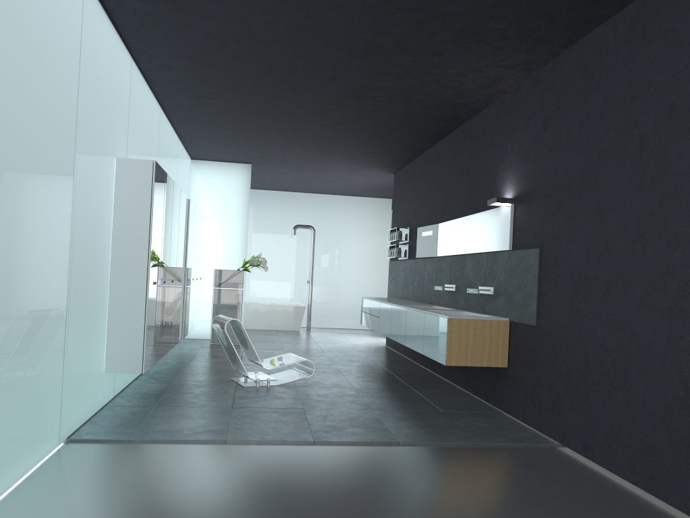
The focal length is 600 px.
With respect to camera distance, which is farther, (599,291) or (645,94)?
(599,291)

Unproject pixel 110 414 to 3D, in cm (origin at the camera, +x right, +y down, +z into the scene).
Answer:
(-230, 140, 586)

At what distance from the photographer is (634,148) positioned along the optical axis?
15.4 feet

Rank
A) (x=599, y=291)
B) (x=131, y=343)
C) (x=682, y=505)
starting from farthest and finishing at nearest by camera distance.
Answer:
1. (x=131, y=343)
2. (x=599, y=291)
3. (x=682, y=505)

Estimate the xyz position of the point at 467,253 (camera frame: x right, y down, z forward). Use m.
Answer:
(1.69, -0.25, 8.22)

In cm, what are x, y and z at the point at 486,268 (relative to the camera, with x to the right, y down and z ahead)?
(179, -4, 754)

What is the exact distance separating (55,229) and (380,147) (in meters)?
6.99

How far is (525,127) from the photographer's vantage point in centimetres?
667

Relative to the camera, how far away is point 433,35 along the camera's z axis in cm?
566

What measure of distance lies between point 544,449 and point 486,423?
88cm

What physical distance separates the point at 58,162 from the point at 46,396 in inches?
68.4

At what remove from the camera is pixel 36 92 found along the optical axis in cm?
394

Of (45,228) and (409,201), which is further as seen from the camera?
(409,201)

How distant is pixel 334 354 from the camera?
1126 cm

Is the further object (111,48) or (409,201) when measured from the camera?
(409,201)

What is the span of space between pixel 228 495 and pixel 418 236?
7.16m

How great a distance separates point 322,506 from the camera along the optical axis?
3833 mm

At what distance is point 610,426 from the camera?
190 inches

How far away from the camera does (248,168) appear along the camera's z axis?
12.8 m

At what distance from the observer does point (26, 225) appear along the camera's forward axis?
3893 millimetres

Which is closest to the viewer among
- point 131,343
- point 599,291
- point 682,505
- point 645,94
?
point 682,505

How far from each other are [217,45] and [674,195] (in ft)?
14.8

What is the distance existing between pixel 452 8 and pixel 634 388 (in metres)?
3.42
